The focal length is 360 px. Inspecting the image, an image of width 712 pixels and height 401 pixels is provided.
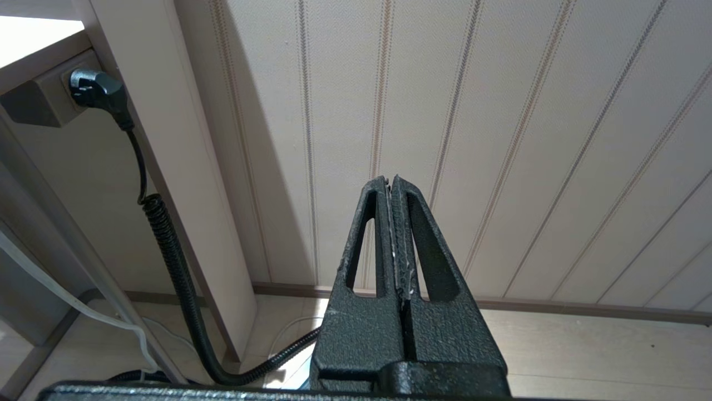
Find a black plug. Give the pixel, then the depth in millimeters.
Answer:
(95, 89), 335 millimeters

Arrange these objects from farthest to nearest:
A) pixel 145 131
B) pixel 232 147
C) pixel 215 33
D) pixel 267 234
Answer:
pixel 267 234 → pixel 232 147 → pixel 215 33 → pixel 145 131

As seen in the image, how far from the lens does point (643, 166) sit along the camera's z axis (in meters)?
0.578

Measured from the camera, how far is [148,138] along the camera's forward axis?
1.385 feet

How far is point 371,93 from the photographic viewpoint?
1.815ft

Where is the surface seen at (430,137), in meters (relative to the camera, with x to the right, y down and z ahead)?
(0.119, -0.105, 0.591)

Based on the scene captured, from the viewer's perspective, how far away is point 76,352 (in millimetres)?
811

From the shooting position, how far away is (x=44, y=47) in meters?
0.308

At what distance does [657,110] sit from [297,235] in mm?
668

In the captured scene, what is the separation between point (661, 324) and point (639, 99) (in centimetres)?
69.1

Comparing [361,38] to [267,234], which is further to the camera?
[267,234]

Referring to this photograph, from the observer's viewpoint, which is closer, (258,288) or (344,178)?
(344,178)

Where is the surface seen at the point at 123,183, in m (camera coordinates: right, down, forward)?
(-0.453, -0.034, 0.685)

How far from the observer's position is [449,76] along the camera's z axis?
0.523 metres

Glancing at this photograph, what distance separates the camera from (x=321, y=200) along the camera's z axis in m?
0.711

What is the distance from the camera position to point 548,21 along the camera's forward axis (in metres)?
0.460

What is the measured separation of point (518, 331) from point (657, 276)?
31.6 cm

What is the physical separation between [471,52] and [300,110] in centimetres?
27.4
